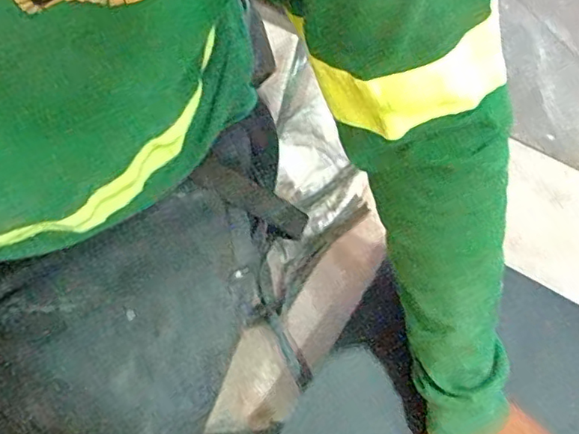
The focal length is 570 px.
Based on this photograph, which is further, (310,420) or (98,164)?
(310,420)

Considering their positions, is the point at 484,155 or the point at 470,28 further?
the point at 484,155

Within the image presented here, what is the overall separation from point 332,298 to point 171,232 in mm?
195

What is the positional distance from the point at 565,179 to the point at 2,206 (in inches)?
20.42

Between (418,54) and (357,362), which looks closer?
(418,54)

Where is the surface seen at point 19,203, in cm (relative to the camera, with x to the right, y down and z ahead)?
(-14.0, -0.7, 31.7)

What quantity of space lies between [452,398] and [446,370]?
2.3 cm

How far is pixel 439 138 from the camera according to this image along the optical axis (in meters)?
0.325

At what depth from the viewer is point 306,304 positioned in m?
0.578

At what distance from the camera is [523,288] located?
0.538 meters

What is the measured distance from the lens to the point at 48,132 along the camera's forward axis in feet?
0.947

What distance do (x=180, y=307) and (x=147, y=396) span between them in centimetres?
6.8

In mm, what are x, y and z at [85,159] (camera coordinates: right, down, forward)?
(-106, -30, 314)

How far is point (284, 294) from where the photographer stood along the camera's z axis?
0.583 m

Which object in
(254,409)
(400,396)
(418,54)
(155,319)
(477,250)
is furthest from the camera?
(254,409)

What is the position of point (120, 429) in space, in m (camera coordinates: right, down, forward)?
(-0.118, 0.152, 0.422)

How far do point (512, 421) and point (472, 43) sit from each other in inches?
13.10

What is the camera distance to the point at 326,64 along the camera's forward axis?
303 mm

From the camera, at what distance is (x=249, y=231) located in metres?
0.454

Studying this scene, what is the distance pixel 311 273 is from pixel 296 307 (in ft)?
0.123

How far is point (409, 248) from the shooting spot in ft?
1.229

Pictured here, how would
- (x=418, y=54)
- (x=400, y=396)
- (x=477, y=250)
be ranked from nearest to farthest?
1. (x=418, y=54)
2. (x=477, y=250)
3. (x=400, y=396)

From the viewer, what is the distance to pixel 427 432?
462 mm
